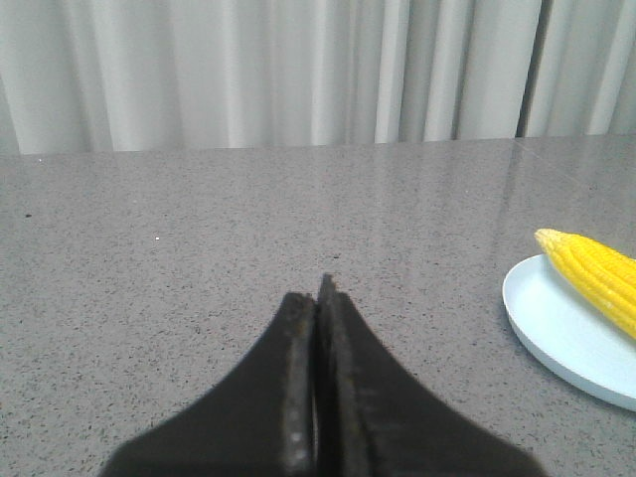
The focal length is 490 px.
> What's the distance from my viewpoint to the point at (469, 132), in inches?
33.4 inches
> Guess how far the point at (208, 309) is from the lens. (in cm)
41.0 centimeters
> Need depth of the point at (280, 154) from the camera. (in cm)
75.0 centimeters
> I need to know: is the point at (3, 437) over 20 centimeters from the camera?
Yes
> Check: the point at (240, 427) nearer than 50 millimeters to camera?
No
